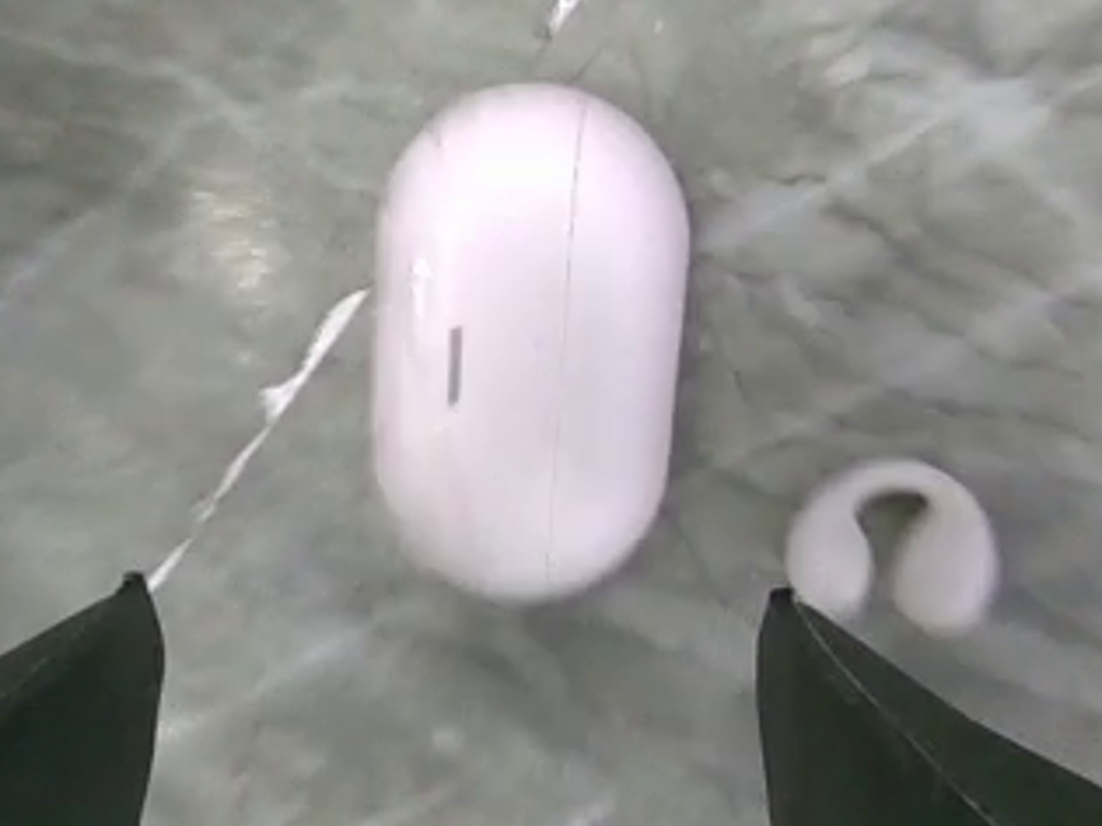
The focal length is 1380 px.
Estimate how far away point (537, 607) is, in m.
0.206
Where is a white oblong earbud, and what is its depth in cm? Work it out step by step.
Position in the image: (946, 572)
Endpoints: (794, 526), (998, 558)
Size in pixels = √((998 − 794)² + (558 − 526)²) = 206 px
Physical size ≈ 2.8 cm
Distance from the camera = focal length × physical size ÷ size in pixels = 1380 × 2.8 ÷ 206 = 18.8 cm
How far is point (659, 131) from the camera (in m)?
0.185
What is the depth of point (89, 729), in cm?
12.6
